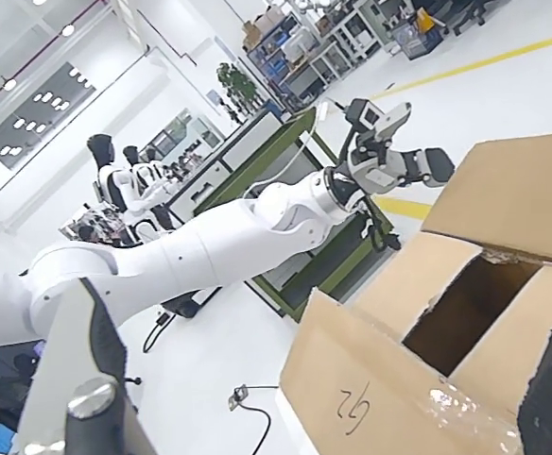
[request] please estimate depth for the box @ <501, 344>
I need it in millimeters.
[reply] Its depth is about 295 millimeters.
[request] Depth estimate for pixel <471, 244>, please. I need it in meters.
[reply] Roughly 0.405 meters from the viewpoint.
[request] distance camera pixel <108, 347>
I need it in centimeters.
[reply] 10.0 centimeters.
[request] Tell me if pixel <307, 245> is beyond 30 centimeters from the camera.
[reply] Yep.
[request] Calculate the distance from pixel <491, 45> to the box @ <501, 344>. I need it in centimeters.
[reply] My estimate is 374.2 centimeters.
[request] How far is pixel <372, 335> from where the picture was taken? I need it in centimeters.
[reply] 38.6 centimeters or so.
